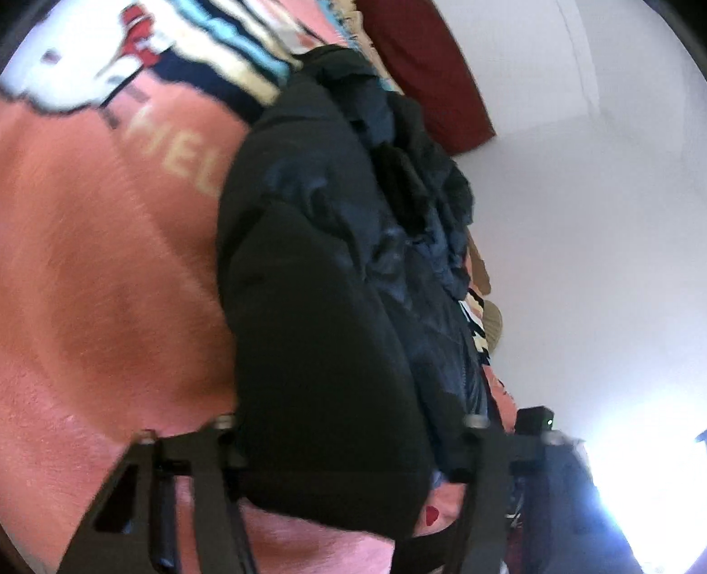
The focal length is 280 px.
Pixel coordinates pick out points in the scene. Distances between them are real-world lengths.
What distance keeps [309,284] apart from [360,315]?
20 millimetres

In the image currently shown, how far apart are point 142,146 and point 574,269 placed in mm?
1453

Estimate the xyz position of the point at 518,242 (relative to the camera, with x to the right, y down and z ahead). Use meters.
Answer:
(0.848, -0.233, 1.236)

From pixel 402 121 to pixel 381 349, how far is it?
1.057 feet

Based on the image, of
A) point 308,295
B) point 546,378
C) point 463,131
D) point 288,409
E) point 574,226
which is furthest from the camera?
point 463,131

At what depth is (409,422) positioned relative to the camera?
0.072 metres

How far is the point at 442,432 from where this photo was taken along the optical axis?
7.4cm

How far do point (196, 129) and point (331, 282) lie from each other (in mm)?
111

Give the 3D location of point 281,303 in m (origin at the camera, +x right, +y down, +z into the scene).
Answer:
(-0.024, 0.005, 0.090)

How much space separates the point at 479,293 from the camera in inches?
44.20

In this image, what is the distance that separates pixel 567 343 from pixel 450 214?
0.992 metres

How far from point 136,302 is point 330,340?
0.239 ft

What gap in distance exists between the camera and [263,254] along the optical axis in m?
0.100

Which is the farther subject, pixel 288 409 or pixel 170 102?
pixel 170 102

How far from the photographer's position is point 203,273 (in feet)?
0.351

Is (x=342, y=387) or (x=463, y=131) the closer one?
(x=342, y=387)

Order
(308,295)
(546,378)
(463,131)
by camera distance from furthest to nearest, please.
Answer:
(463,131)
(546,378)
(308,295)

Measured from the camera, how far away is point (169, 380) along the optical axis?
0.083 m

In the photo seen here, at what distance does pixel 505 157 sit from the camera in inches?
62.23

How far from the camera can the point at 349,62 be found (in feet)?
0.790

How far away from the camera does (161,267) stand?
0.090 metres

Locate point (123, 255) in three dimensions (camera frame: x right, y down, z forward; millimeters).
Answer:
(-84, -12, 76)

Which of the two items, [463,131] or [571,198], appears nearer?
[571,198]
